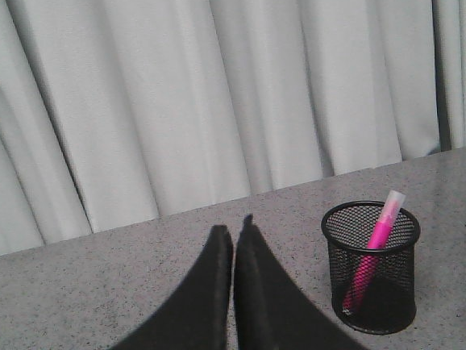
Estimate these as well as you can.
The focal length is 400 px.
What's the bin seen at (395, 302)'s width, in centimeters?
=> 7.5 cm
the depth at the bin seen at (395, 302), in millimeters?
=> 374 mm
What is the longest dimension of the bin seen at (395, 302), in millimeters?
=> 126 mm
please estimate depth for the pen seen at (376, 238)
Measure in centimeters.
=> 39.0 cm
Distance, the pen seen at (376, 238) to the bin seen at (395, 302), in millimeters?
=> 59 mm
